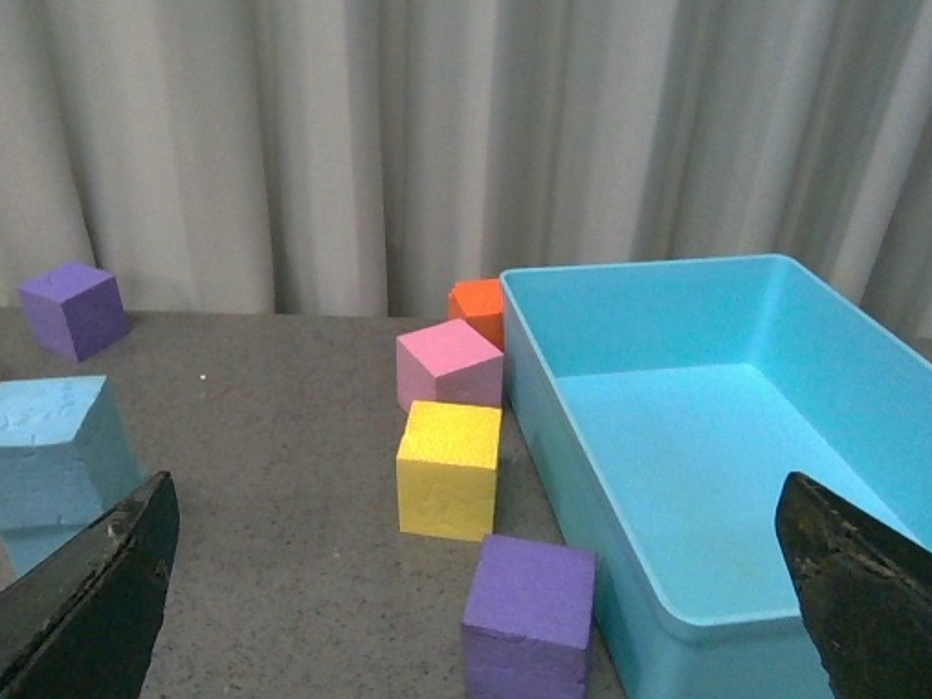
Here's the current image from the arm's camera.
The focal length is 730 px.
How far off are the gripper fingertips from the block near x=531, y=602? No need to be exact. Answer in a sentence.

It measures 11 inches.

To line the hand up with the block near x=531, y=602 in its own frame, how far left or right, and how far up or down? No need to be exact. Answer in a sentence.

Go 2 inches to the right and 8 inches down.

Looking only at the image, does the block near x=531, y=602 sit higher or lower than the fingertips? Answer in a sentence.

In the image, the block near x=531, y=602 appears lower than the fingertips.

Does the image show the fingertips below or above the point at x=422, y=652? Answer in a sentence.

The fingertips appear above the point at x=422, y=652 in the image.

